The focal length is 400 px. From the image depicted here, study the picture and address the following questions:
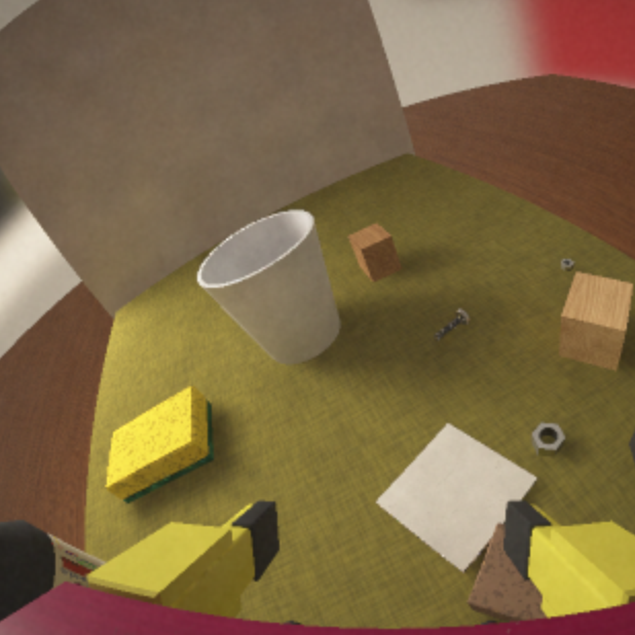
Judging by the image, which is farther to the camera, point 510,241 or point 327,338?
point 510,241

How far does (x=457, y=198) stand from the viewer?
42.6 cm

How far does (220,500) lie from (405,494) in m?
0.127

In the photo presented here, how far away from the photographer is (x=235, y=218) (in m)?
0.590

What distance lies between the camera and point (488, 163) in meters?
2.246

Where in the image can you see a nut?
(547, 432)

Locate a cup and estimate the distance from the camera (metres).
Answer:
(280, 290), 0.260 metres

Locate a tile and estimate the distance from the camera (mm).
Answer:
(455, 496), 178 mm

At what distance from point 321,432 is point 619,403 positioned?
0.612 ft

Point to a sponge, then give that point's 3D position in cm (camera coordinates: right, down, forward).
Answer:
(161,444), at (-11.7, 8.6, 26.9)

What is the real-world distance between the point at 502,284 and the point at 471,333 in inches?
2.34

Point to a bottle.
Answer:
(5, 562)

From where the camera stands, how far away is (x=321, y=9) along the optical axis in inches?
17.97

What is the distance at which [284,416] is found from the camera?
0.902ft

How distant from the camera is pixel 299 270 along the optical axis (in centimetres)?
26.1

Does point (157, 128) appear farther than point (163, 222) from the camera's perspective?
No

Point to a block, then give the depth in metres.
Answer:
[594, 319], 0.188 metres

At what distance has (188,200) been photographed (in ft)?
1.818

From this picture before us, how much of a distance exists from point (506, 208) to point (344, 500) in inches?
12.97

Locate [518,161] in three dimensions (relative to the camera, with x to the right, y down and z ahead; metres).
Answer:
(1.169, -1.031, 2.152)

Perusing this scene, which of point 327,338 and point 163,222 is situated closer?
point 327,338

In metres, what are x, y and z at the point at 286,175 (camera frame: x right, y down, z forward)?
(-0.051, -0.213, 0.579)

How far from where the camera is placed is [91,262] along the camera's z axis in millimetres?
547
